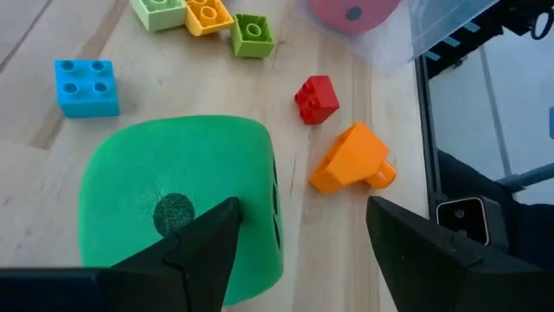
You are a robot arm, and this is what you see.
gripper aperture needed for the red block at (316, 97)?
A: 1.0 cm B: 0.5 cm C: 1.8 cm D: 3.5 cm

D

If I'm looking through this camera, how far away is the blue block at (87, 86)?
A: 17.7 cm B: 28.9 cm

A

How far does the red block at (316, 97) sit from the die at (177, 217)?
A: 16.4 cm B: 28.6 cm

A

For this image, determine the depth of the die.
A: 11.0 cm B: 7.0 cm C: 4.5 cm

A

